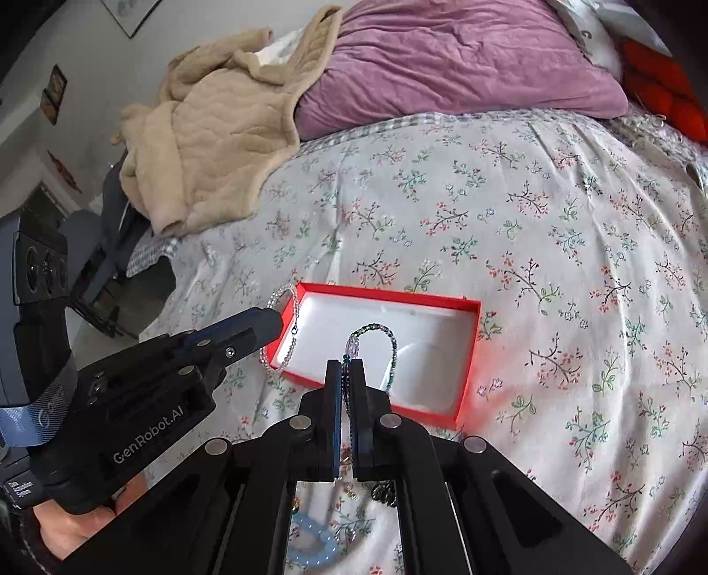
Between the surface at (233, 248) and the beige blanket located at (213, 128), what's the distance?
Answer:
Roughly 455 mm
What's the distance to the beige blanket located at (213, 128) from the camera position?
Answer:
Roughly 626 mm
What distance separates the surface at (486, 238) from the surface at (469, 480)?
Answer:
Roughly 278 mm
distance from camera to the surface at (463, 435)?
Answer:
Roughly 188 mm
